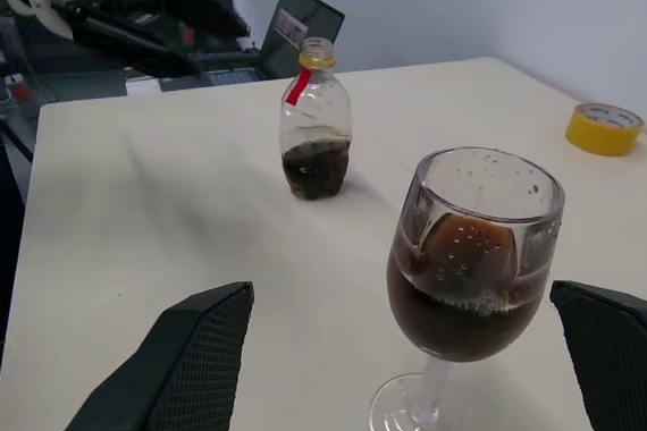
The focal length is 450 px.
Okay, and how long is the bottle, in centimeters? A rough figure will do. Roughly 15 centimeters
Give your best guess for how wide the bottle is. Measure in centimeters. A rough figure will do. Roughly 7 centimeters
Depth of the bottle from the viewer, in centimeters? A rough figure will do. Roughly 42 centimeters
